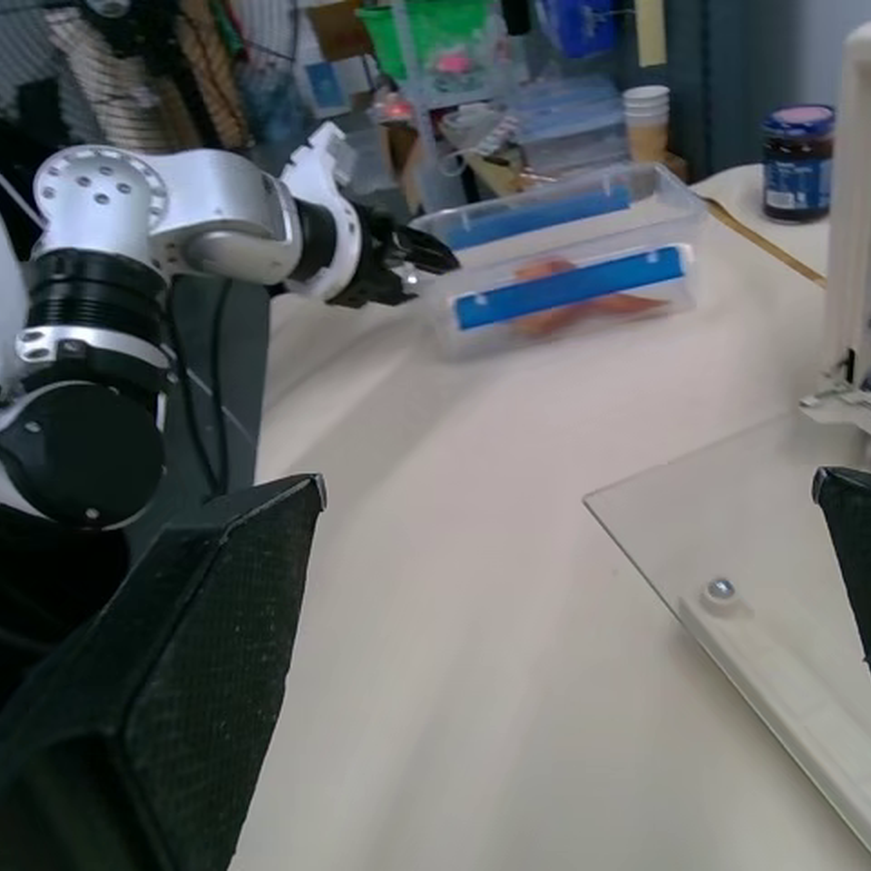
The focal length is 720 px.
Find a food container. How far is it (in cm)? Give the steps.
Pixel: (585, 253)
Endpoints: (416, 290), (698, 227)
Apparent size = √((698 − 416)² + (290 − 227)²) = 289 px
Physical size ≈ 19.1 cm
Depth = focal length × physical size / apparent size = 720 × 19.1 / 289 = 47.6 cm
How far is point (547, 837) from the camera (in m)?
0.234
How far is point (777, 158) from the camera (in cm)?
56.7
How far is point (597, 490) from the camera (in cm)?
36.6
